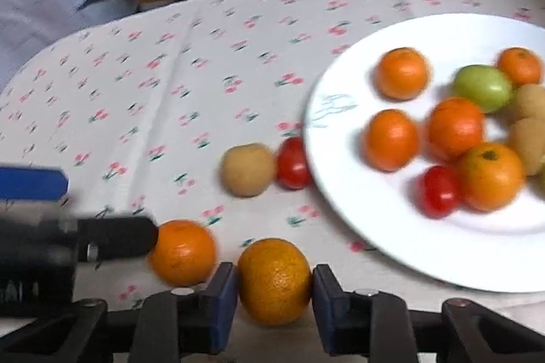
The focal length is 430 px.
Query: To keep the part of the cherry-print cloth at (137, 105) in view, which half of the photo should you cover, the right or left? Answer in JSON.
Result: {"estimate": "right"}
Query: When the small orange at (390, 144) is dragged toward the photo's centre, which side of it leads, right or left? Answer in JSON.
Result: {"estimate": "left"}
